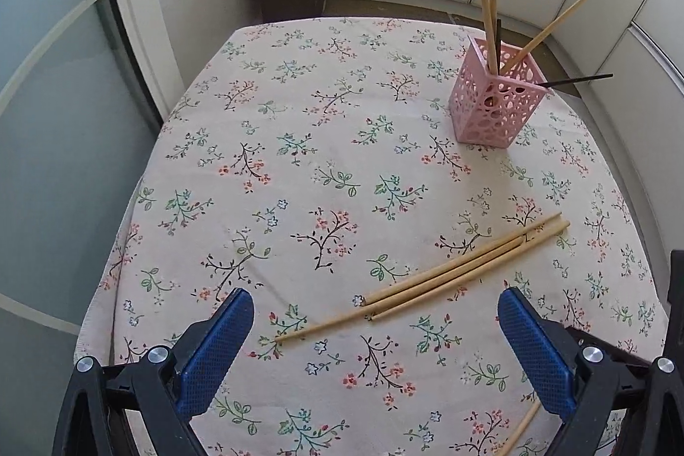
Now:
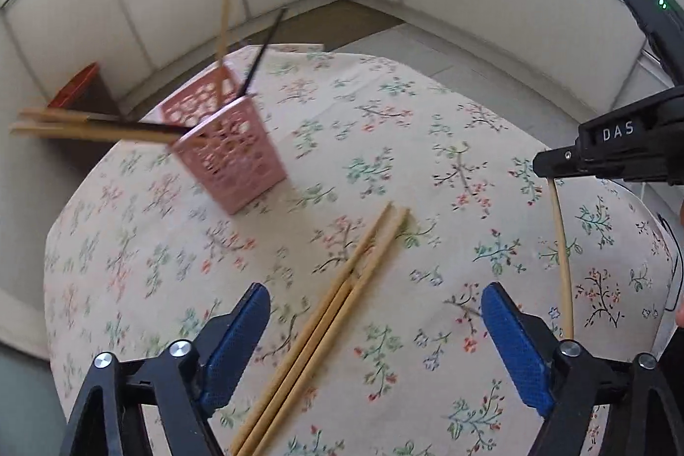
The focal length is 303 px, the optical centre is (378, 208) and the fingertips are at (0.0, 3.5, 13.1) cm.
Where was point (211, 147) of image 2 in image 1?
[505, 97]
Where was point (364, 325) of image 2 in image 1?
[516, 270]
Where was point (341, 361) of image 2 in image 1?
[493, 282]
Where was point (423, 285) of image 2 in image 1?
[557, 271]
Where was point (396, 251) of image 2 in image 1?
[551, 242]
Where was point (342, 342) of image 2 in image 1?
[501, 271]
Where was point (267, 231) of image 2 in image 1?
[481, 171]
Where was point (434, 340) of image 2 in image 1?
[546, 308]
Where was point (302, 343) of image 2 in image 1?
[474, 255]
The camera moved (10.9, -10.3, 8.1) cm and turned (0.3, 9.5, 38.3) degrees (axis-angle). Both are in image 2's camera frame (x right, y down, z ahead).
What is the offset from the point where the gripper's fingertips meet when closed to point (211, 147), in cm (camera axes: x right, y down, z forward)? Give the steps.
Match in image 1: (505, 97)
Lens distortion: too large to triangulate
Depth by eye ≈ 19.2 cm
Right of the camera ≈ -12.1 cm
Down from the camera ≈ -4.4 cm
From the fingertips = (right, down, depth) - fingertips = (-12.1, -4.4, 19.2) - (0.0, 3.5, 13.1) = (-12.1, -7.9, 6.1) cm
Would the fingertips close on that exact spot? no
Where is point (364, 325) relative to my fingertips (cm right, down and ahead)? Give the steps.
Match in image 1: (516, 270)
Lens distortion: too large to triangulate
Depth by eye ≈ 20.4 cm
Right of the camera ≈ -1.0 cm
Down from the camera ≈ 8.3 cm
From the fingertips = (right, down, depth) - fingertips = (-1.0, 8.3, 20.4) - (0.0, 3.5, 13.1) = (-1.0, 4.8, 7.3) cm
Would the fingertips close on that exact spot? no
